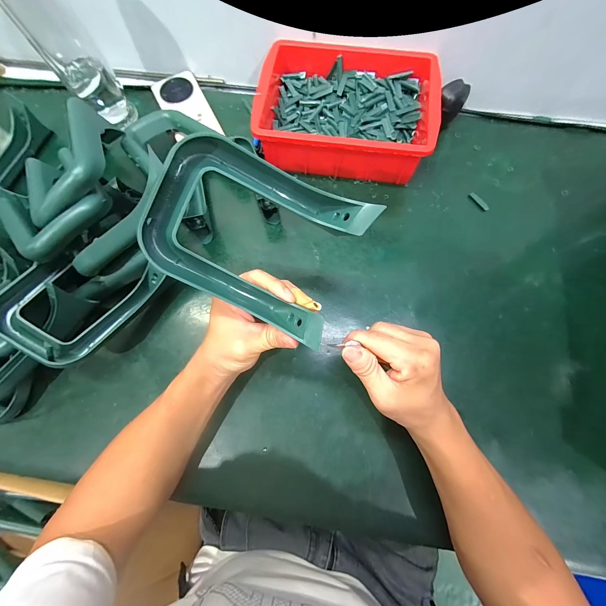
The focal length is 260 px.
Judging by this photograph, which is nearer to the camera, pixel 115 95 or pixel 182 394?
pixel 182 394

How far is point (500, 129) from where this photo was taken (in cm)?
43.1

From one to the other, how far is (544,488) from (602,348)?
0.19 metres

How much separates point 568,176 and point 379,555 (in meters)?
0.61

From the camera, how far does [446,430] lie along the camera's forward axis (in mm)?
231

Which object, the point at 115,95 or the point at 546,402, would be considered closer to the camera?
the point at 546,402

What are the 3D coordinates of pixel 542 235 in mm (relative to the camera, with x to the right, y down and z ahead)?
(343, -97, 374)

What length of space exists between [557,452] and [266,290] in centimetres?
37.7

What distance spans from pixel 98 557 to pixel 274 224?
0.39m

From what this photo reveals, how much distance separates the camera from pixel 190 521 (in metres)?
0.41

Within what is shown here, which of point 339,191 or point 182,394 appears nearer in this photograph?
point 182,394

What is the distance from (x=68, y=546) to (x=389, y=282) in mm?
408

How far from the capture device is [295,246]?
1.243 feet

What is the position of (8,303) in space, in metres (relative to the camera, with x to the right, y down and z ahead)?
(-0.316, 0.000, 0.279)

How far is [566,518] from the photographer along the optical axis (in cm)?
28.0

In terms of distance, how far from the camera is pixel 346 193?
15.92 inches

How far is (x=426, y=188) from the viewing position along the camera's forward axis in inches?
15.74

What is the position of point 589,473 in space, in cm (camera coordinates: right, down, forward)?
(31.9, 19.0, 28.9)

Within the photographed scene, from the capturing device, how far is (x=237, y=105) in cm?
44.7

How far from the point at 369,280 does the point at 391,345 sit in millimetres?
157

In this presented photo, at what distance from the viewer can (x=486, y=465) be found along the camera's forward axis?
0.776ft

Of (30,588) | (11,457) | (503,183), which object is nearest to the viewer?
(30,588)

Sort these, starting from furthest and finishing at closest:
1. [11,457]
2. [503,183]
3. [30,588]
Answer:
[503,183] > [11,457] > [30,588]
